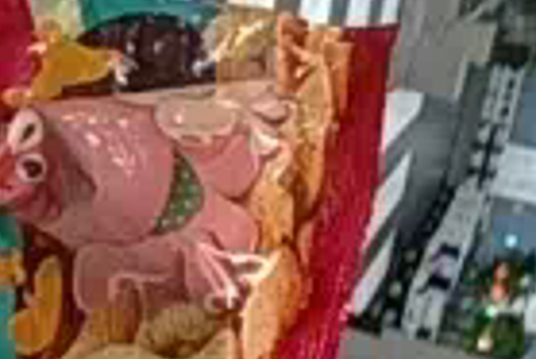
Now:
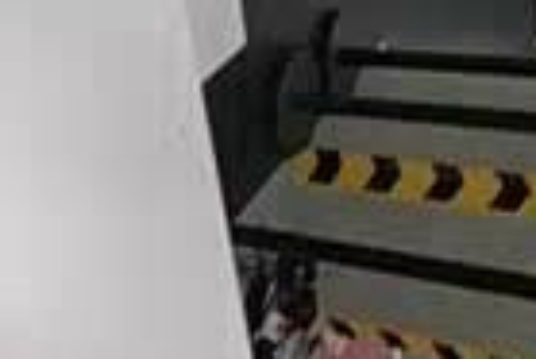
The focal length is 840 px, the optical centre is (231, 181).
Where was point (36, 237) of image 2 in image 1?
out of view
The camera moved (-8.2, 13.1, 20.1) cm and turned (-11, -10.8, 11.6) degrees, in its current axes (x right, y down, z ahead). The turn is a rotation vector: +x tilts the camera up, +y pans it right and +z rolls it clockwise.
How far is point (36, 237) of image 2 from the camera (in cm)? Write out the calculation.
Match in image 1: out of view, so can't triangulate
Depth ≈ 49.5 cm
